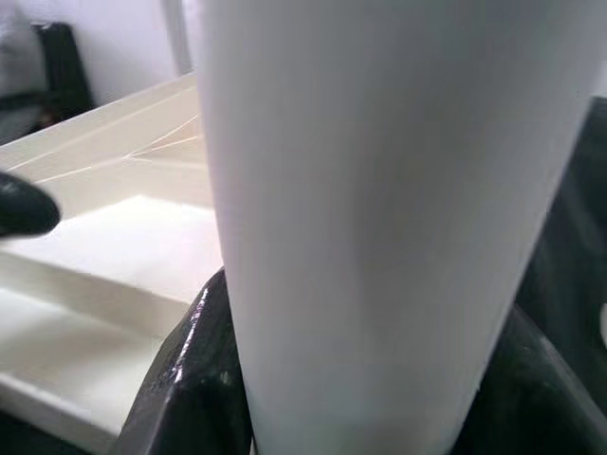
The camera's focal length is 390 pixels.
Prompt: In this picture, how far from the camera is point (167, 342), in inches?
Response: 2.5 inches

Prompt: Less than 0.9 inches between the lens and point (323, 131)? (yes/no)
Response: No

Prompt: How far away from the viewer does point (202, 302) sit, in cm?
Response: 6.7 centimetres

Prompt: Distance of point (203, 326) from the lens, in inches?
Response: 2.4 inches

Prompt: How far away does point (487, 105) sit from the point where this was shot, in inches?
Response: 1.7 inches

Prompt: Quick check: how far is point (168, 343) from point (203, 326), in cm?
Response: 0.7 centimetres

